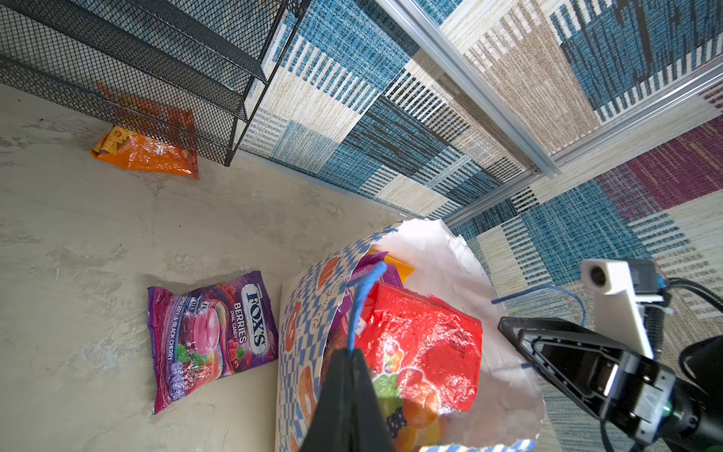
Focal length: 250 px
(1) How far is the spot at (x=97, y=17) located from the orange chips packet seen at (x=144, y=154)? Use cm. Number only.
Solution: 17.7
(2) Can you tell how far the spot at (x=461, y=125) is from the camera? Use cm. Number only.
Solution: 60.9
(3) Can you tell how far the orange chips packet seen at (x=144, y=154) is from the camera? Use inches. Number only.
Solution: 15.8
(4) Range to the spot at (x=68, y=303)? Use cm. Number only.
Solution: 29.4
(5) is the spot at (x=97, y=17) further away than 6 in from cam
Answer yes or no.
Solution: Yes
